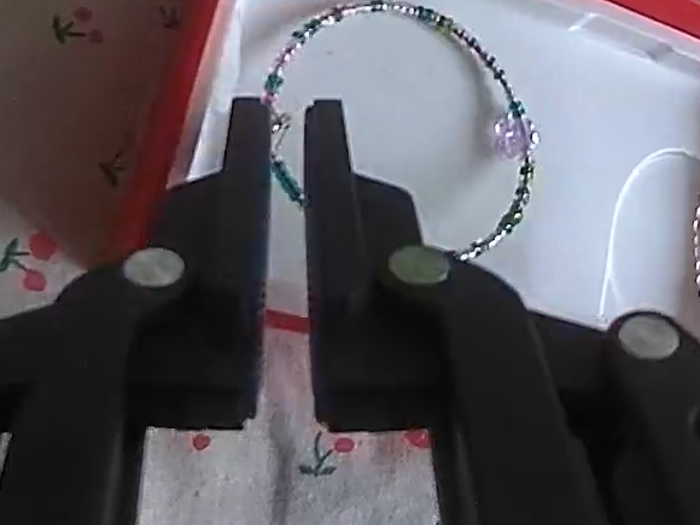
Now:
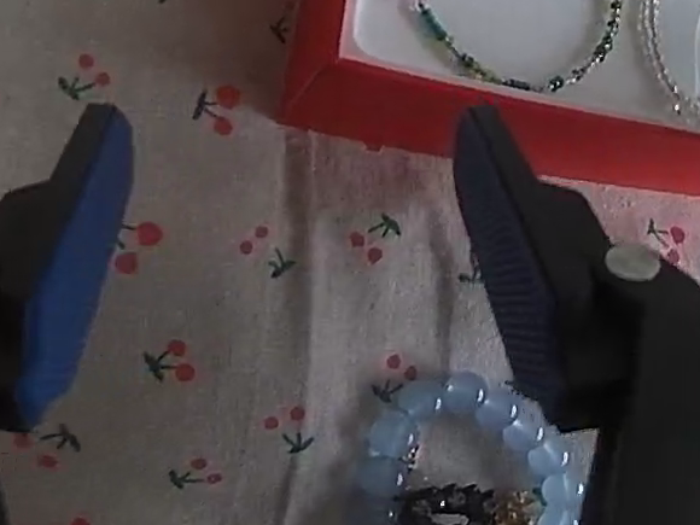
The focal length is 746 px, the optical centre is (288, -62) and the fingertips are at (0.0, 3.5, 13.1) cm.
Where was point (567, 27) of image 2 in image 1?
[456, 193]
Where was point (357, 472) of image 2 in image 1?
out of view
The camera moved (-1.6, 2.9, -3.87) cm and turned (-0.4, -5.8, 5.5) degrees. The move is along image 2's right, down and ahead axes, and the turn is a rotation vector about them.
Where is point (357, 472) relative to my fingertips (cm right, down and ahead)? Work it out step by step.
Same point in image 1: out of view, so can't triangulate
Depth by eye ≈ 14.4 cm
Right of the camera ≈ 1.7 cm
Down from the camera ≈ 12.8 cm
From the fingertips = (right, down, depth) − fingertips = (1.7, 12.8, 14.4) − (0.0, 3.5, 13.1) = (1.7, 9.3, 1.3) cm
If I closed now, would that point be between the fingertips? no
